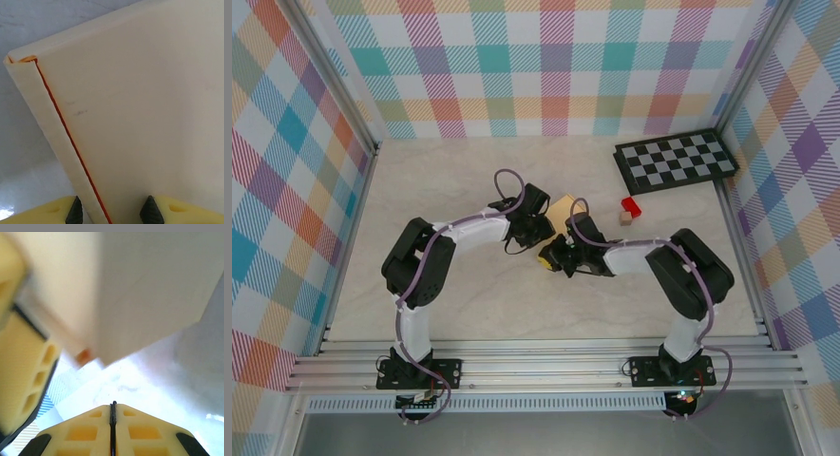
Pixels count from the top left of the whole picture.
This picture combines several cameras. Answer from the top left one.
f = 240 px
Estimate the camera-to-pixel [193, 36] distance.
8.3 centimeters.
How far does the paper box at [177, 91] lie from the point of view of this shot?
8.3 centimeters.
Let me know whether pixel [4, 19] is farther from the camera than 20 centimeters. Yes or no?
No.
